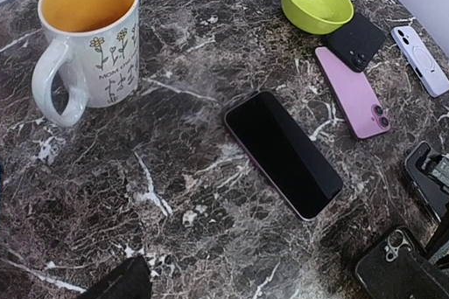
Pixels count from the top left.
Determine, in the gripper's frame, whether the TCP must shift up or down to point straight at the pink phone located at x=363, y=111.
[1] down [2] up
1
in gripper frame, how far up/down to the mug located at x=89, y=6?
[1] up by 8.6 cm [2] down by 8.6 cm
1
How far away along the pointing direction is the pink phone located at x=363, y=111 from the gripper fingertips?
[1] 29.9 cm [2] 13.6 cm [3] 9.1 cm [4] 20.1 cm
1
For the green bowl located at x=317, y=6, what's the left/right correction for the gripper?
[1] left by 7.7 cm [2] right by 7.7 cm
2
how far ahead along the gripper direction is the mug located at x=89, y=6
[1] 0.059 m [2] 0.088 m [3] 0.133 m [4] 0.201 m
4
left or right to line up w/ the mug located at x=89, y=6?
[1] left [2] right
1
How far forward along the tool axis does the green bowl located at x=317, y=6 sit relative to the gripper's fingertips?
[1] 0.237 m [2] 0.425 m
2
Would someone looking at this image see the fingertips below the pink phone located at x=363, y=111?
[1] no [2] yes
2
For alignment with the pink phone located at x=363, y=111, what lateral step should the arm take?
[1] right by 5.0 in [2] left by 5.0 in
1
